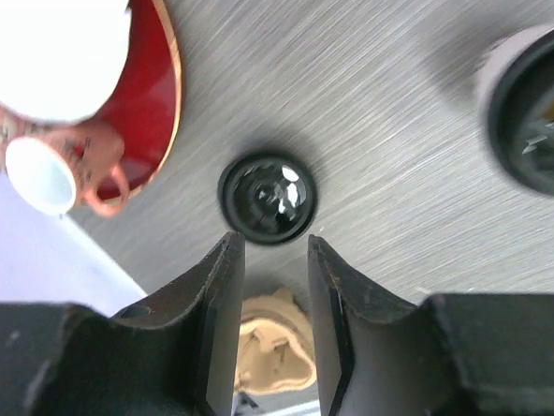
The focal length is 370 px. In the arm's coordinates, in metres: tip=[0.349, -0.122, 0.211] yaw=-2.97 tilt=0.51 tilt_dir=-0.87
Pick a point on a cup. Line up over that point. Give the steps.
Cup: pixel (56, 168)
Spot straight below the gripper: (337, 120)
Offset right in the picture ≈ -0.233 m
Offset up in the picture ≈ -0.039 m
Picture right, in the arm's axes = (cos(yaw), sin(yaw)) = (cos(-2.97), sin(-2.97)) = (-0.985, -0.171)
Picture up, in the arm's axes = (-sin(yaw), cos(yaw)) = (0.171, -0.985)
Move = offset right · picture right + offset up · picture up = -0.233 · (-0.985, -0.171) + (-0.039) · (0.171, -0.985) = (0.223, 0.078) m
Target = tip + move = (0.349, -0.122) + (0.223, 0.078) = (0.572, -0.044) m
Distance to move = √(0.223² + 0.078²) = 0.236 m
Lined up before the move (within 0.02 m)? 0.236 ≥ 0.02, so no
